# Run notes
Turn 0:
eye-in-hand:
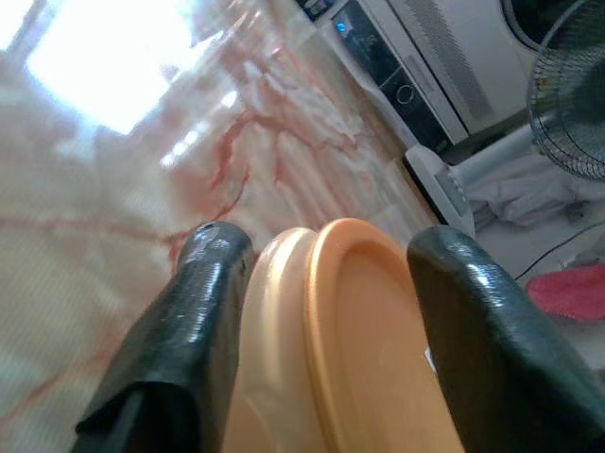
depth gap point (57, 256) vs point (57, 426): 0.020 meters.
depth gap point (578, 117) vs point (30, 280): 0.555 meters.
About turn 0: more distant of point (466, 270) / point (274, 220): Point (274, 220).
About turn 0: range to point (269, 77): 0.331 meters.
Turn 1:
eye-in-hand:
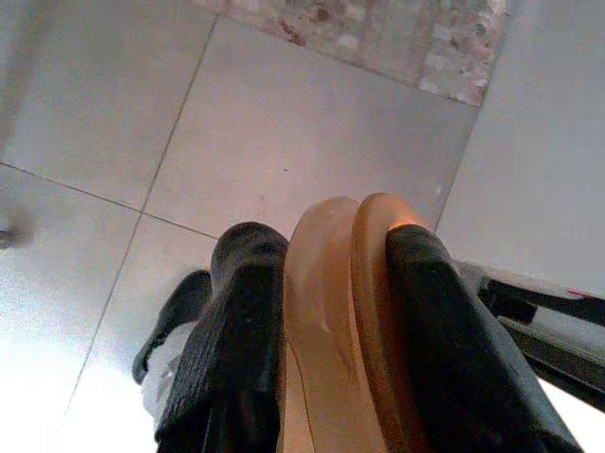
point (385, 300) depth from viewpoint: 0.070 meters.
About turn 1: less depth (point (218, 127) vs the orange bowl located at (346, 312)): The orange bowl located at (346, 312).
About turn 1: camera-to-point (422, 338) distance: 0.061 meters.
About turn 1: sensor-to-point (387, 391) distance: 0.059 meters.
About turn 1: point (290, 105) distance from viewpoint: 0.630 meters.
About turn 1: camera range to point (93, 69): 0.564 meters.
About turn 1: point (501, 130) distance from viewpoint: 0.628 meters.
